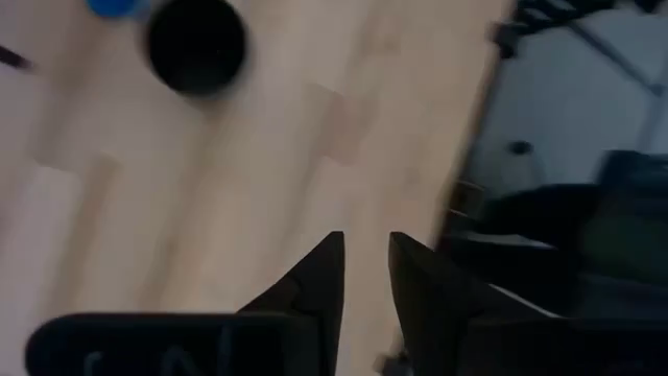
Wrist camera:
left/right distance from the fingertips to the tumbler located at column 196, row 47
1. 115 millimetres left 2. 115 millimetres right

1

how much further does the gripper need to advance to be level with the tumbler located at column 196, row 47
1. 103 millimetres 2. 175 millimetres 3. 298 millimetres 4. 507 millimetres

2

